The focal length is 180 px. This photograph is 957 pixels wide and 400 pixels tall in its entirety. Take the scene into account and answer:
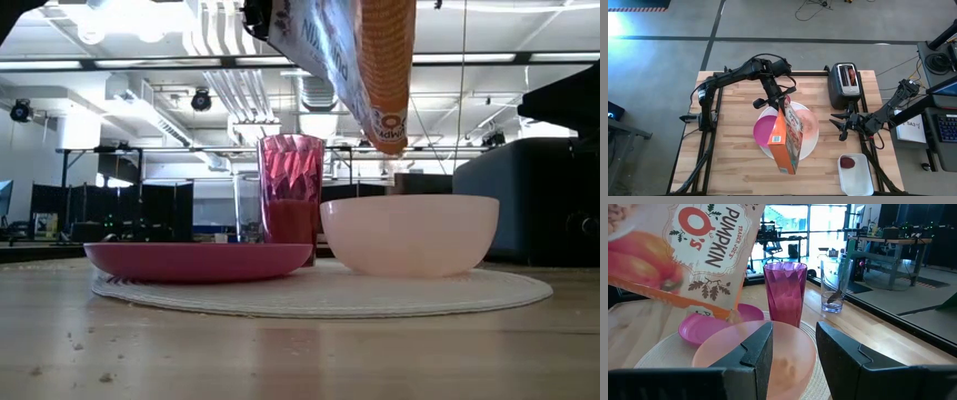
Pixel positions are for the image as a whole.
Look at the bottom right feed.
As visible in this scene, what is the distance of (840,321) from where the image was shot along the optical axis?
1.522ft

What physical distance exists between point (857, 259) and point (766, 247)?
8.138ft

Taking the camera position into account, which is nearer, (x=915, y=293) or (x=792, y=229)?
(x=915, y=293)

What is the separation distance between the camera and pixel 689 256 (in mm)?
218

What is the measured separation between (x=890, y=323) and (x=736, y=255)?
0.41 meters

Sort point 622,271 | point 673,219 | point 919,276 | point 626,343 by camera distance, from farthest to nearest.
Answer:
point 919,276, point 626,343, point 673,219, point 622,271

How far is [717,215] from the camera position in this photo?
22.5 centimetres

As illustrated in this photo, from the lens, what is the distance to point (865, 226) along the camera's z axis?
366.4cm

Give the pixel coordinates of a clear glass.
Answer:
(834,285)

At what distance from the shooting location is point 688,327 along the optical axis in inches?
16.19

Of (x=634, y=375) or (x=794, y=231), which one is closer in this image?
(x=634, y=375)

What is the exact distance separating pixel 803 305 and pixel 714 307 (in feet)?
1.23

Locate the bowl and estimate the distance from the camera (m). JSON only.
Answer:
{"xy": [790, 362], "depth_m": 0.300}

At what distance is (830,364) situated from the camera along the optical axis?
84 millimetres

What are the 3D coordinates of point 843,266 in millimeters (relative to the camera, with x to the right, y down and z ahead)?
(161, -91, 454)

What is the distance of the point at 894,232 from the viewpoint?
9.415 feet

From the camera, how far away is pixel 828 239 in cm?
484.9

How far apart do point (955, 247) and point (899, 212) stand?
4.447 ft

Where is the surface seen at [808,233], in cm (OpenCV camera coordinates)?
(72.2, -188.7, 480.7)
